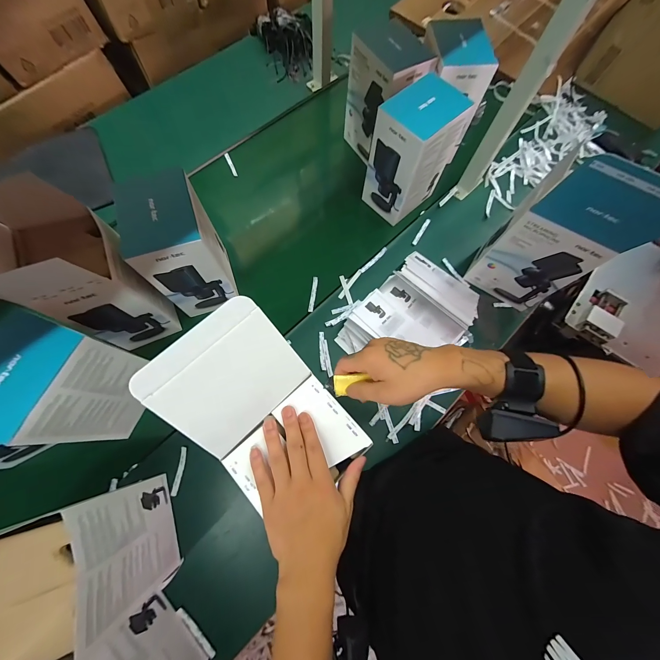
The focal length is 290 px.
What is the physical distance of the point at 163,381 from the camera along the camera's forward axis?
0.930 ft

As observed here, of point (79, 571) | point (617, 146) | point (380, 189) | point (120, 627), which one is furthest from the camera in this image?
point (617, 146)

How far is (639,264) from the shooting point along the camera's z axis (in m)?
0.687

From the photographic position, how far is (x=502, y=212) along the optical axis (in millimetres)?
736

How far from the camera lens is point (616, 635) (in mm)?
157

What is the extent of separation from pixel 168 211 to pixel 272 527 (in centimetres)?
84.6

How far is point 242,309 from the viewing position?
0.303 meters

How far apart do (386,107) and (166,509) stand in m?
0.821

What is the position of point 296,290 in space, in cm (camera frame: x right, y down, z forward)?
(-10.0, -11.8, 85.4)

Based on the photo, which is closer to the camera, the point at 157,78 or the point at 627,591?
the point at 627,591

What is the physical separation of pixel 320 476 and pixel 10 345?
443mm

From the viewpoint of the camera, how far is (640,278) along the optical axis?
0.686 m

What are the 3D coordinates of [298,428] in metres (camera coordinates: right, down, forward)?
(-0.037, 0.117, 0.340)

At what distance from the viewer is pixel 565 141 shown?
806 mm

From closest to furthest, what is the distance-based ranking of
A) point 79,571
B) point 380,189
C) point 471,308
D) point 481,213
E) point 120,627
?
point 79,571, point 120,627, point 471,308, point 380,189, point 481,213

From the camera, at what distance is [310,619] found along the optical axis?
26.6 cm

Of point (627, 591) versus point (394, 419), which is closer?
point (627, 591)

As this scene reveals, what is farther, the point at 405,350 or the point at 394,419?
the point at 394,419

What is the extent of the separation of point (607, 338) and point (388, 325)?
18.39 inches

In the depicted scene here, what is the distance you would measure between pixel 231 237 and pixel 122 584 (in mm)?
1565

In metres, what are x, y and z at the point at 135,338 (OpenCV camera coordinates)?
(-0.395, 0.018, 0.585)

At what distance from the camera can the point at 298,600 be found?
0.273 metres

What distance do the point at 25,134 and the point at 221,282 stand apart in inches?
31.65
